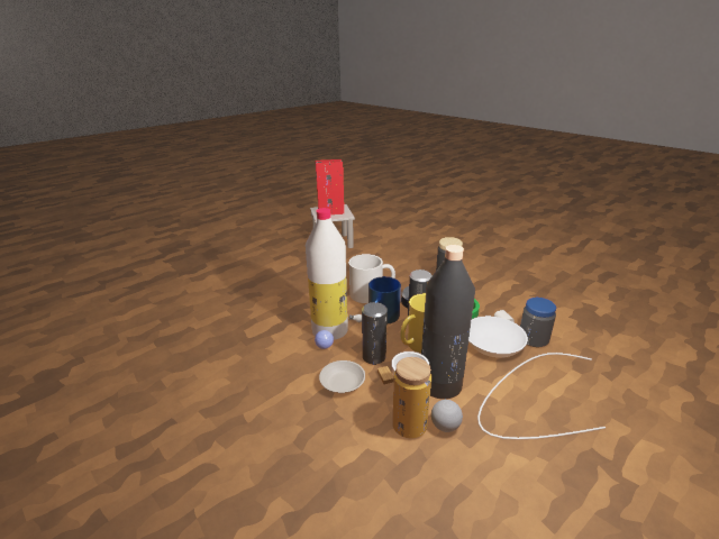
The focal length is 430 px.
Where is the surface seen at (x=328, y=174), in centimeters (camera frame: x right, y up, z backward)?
(-9.8, 30.0, -137.1)

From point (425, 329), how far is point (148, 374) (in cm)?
60.0

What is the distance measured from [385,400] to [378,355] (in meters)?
0.107

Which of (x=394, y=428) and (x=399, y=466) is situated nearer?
(x=399, y=466)

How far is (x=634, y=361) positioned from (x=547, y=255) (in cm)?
51.4

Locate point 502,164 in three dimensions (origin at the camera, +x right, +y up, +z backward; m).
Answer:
(0.779, 0.571, -2.361)

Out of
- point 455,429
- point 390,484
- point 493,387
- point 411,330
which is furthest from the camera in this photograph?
point 411,330

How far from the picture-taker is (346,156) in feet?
8.383

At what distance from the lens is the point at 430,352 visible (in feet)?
2.696

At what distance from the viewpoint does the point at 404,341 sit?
0.959m

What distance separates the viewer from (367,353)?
3.078 ft

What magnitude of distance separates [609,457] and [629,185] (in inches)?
65.97

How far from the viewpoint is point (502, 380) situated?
903 mm

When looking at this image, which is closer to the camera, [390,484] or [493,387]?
[390,484]

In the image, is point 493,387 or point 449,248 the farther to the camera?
point 493,387

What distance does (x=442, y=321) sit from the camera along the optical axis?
2.547ft

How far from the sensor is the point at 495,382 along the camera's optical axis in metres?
0.901

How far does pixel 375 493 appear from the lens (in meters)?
0.688

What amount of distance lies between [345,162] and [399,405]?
1899 millimetres

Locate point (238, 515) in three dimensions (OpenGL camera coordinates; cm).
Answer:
(-18.3, -37.4, -65.9)

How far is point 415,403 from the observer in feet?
2.402

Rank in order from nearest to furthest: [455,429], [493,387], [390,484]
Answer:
[390,484], [455,429], [493,387]

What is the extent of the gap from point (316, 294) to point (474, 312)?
40.3 cm
